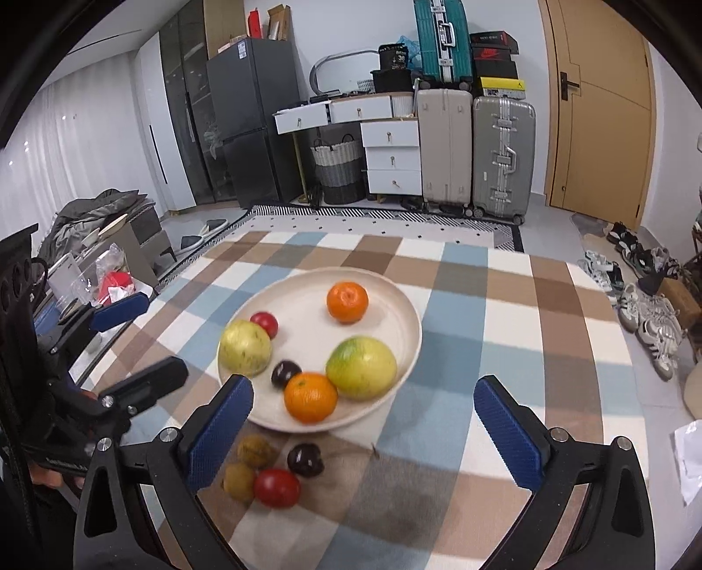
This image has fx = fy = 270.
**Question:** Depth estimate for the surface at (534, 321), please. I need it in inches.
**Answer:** 11.3 inches.

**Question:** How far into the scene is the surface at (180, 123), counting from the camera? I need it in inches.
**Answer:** 79.8 inches.

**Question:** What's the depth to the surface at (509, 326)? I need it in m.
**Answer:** 0.289 meters.

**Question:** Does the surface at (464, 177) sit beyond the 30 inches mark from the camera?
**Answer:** Yep.

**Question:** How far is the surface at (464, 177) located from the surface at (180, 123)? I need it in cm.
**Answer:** 307.5 centimeters.

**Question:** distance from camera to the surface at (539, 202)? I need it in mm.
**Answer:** 1878 millimeters.

